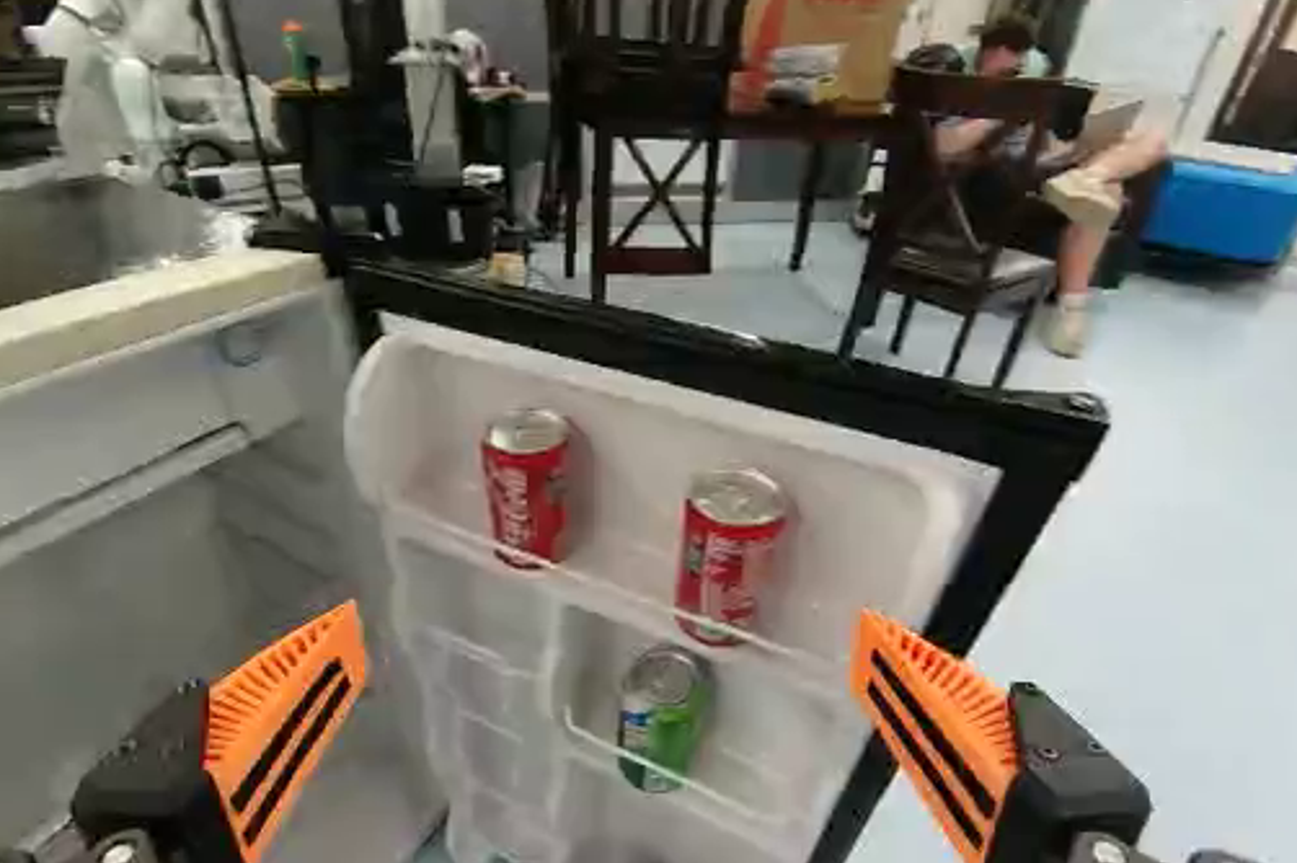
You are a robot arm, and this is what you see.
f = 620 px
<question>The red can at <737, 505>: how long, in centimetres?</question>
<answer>around 9.0 centimetres</answer>
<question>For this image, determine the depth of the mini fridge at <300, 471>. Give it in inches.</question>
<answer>around 24.0 inches</answer>
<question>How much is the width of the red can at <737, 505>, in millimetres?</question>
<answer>around 53 millimetres</answer>
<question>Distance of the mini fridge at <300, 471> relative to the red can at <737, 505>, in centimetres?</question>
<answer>around 46.8 centimetres</answer>
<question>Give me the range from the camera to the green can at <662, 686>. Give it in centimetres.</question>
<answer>around 45.9 centimetres</answer>
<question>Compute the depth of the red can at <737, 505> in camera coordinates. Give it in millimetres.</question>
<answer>around 342 millimetres</answer>
